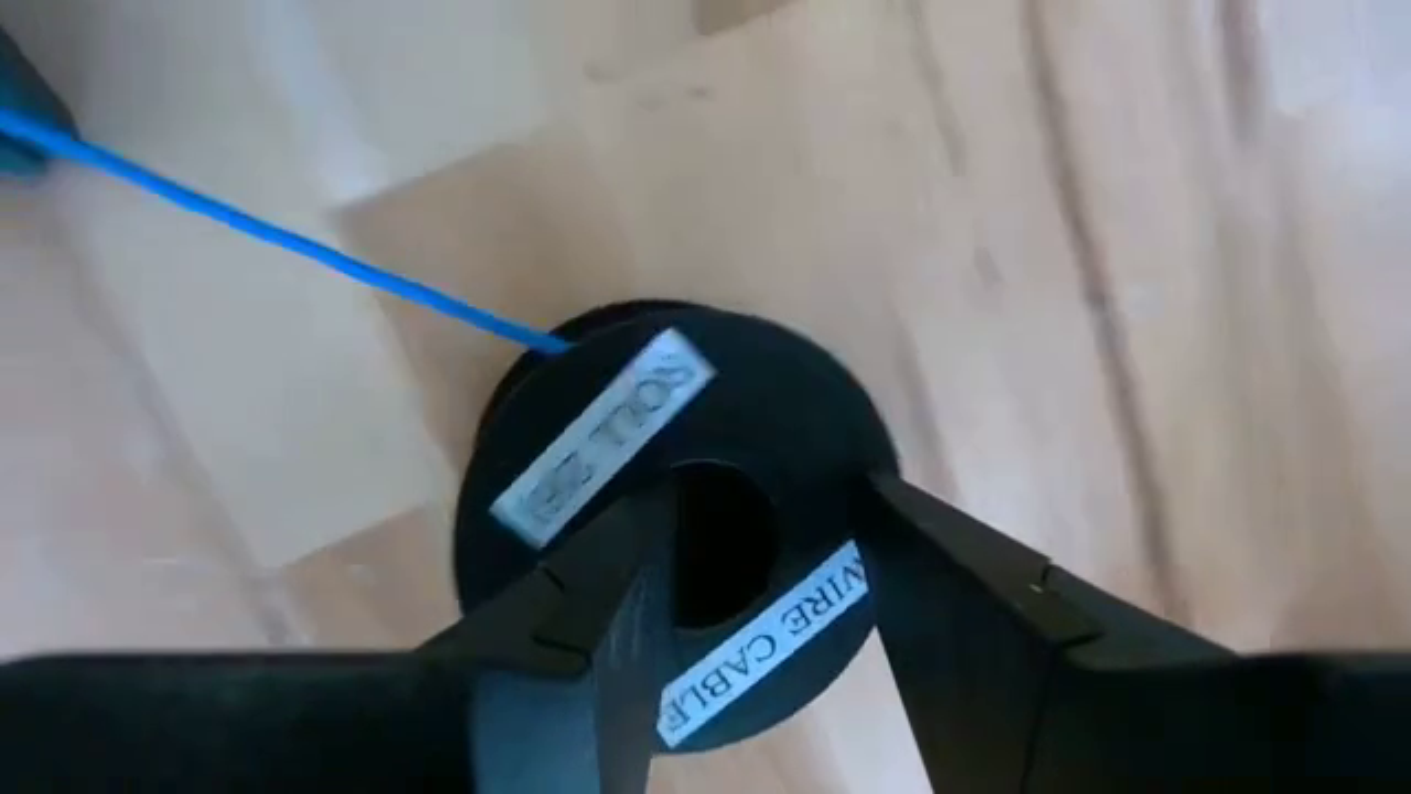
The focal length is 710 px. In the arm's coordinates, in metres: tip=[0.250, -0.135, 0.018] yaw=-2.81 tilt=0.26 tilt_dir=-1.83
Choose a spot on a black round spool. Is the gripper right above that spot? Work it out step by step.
Black round spool: at (766, 451)
Going straight down, the gripper lands at: (771, 510)
Error right in the picture ≈ -0.003 m
Error up in the picture ≈ 0.010 m
Picture right, in the arm's axes = (cos(yaw), sin(yaw)) = (cos(-2.81), sin(-2.81)) = (-0.946, -0.326)
Picture up, in the arm's axes = (-sin(yaw), cos(yaw)) = (0.326, -0.946)
Move = error right · picture right + error up · picture up = -0.003 · (-0.946, -0.326) + 0.010 · (0.326, -0.946) = (0.006, -0.008) m
Target = tip + move = (0.250, -0.135) + (0.006, -0.008) = (0.256, -0.143) m
Length of the move = √(0.006² + (-0.008)²) = 0.010 m
Lined up (within 0.02 m)? 0.010 < 0.02, so yes
